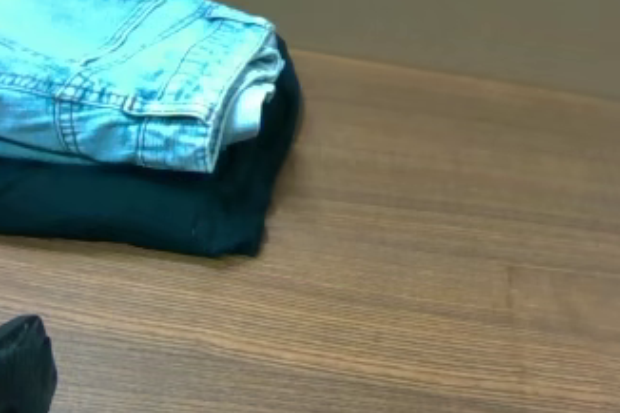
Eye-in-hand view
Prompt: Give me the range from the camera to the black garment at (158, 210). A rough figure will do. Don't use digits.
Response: Three hundred thirty-seven millimetres

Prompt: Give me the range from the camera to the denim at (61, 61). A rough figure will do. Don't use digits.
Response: Three hundred sixty-two millimetres

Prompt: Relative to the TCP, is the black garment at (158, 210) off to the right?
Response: No

